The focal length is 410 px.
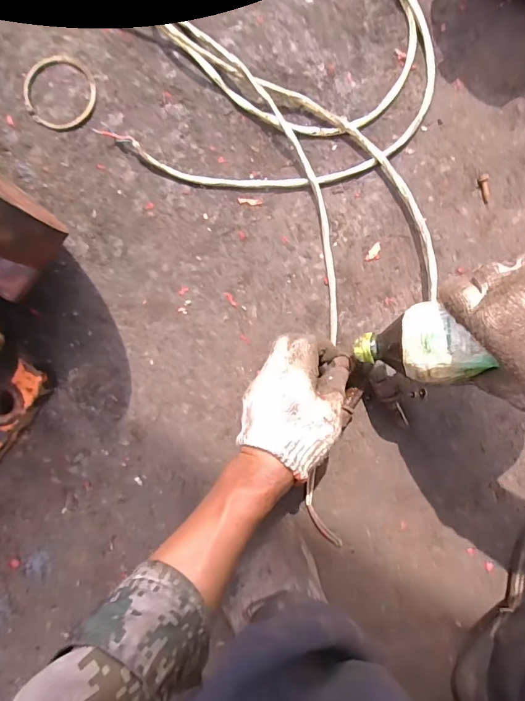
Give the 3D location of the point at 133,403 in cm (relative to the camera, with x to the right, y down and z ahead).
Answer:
(-14.9, 6.1, 47.8)

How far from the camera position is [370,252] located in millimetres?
478

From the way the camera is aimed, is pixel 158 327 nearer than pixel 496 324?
No

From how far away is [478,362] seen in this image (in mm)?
325

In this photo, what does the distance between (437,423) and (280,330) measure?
21.1 cm

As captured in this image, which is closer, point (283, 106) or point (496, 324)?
point (496, 324)

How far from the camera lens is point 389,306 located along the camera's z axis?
480mm

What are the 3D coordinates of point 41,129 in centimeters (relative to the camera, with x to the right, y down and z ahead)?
(-25.0, -25.0, 46.9)

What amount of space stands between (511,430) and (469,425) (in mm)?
48

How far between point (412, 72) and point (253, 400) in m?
0.412

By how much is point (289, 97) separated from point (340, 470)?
430 millimetres

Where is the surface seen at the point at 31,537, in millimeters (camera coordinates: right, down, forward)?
(-268, 216, 479)

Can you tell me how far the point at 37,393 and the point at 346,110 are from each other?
18.49 inches

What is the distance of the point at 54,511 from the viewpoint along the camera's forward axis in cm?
47.9

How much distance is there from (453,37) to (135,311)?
0.479 m

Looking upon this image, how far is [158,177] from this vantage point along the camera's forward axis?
1.552 ft

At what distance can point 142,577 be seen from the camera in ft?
1.050

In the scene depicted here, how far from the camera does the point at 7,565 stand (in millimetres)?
483

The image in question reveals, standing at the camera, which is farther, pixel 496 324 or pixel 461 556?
pixel 461 556

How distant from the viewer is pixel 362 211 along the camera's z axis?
0.478m

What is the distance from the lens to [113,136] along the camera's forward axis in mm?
470
